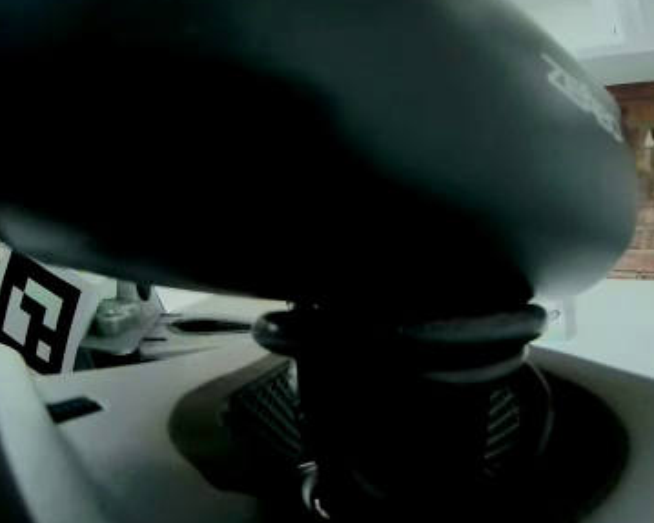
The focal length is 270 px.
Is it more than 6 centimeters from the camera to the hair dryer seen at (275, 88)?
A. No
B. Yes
A
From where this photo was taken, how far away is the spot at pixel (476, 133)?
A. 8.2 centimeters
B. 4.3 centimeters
B
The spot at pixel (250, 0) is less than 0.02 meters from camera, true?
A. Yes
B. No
B
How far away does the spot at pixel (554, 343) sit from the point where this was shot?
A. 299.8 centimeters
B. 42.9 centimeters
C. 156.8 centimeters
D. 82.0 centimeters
B
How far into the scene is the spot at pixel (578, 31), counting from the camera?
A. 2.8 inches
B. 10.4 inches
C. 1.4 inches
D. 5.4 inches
B
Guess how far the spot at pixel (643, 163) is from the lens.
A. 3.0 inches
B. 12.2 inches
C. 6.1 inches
B
